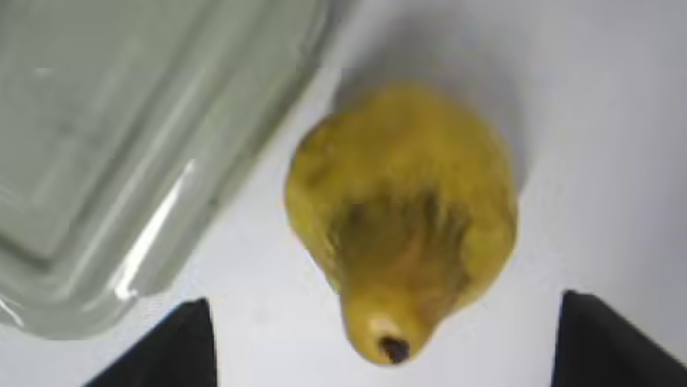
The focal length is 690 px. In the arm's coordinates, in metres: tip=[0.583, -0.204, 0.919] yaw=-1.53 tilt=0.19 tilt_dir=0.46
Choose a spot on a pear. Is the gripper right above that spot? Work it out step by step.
Pear: pixel (410, 207)
Going straight down, the gripper lands at: (394, 262)
Gap right in the image ≈ 0.003 m
Gap up in the image ≈ 0.009 m
Image right, in the arm's axes = (cos(yaw), sin(yaw)) = (cos(-1.53), sin(-1.53)) = (0.041, -0.999)
Image up, in the arm's axes = (-sin(yaw), cos(yaw)) = (0.999, 0.041)
Move = gap right × image right + gap up × image up = 0.003 × (0.041, -0.999) + 0.009 × (0.999, 0.041) = (0.009, -0.003) m
New position = tip + move = (0.583, -0.204) + (0.009, -0.003) = (0.592, -0.207) m
Distance to move = √(0.009² + (-0.003)²) = 0.009 m
Lined up (within 0.02 m)? 0.009 < 0.02, so yes
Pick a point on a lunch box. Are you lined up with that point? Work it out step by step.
Lunch box: pixel (89, 99)
Going straight down, the gripper lands at: (394, 262)
Gap right in the image ≈ -0.082 m
Gap up in the image ≈ 0.034 m
Image right, in the arm's axes = (cos(yaw), sin(yaw)) = (cos(-1.53), sin(-1.53)) = (0.041, -0.999)
Image up, in the arm's axes = (-sin(yaw), cos(yaw)) = (0.999, 0.041)
Move = gap right × image right + gap up × image up = -0.082 × (0.041, -0.999) + 0.034 × (0.999, 0.041) = (0.031, 0.083) m
New position = tip + move = (0.583, -0.204) + (0.031, 0.083) = (0.614, -0.121) m
Distance to move = √(0.031² + 0.083²) = 0.089 m
Lined up (within 0.02 m)? 0.089 ≥ 0.02, so no
